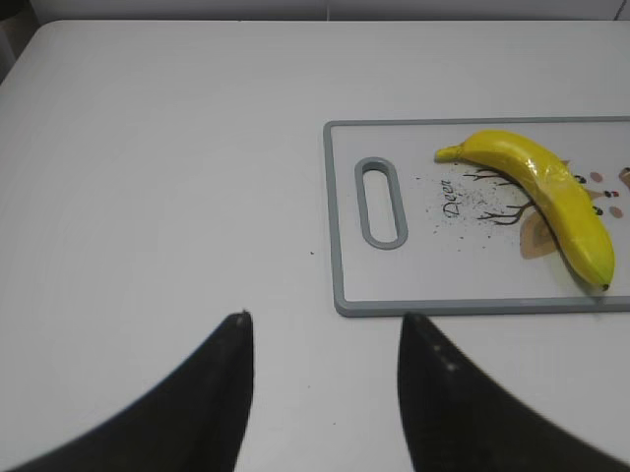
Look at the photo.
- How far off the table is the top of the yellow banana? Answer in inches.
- around 1.5 inches
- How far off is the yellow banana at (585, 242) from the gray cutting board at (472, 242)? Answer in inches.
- around 3.3 inches
